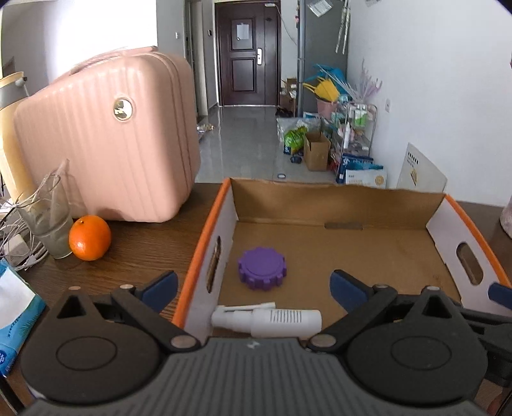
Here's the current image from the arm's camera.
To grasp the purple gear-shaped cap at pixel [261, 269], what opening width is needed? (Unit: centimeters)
Roughly 5.2 centimeters

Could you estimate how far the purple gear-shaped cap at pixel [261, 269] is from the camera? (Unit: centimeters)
Roughly 24.7 centimeters

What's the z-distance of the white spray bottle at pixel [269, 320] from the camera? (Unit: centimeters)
Roughly 18.5 centimeters

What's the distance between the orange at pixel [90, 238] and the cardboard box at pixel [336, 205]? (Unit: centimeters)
Roughly 32.6 centimeters

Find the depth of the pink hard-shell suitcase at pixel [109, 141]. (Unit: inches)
Roughly 9.4 inches

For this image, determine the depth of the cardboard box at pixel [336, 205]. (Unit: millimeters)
Roughly 306 millimeters

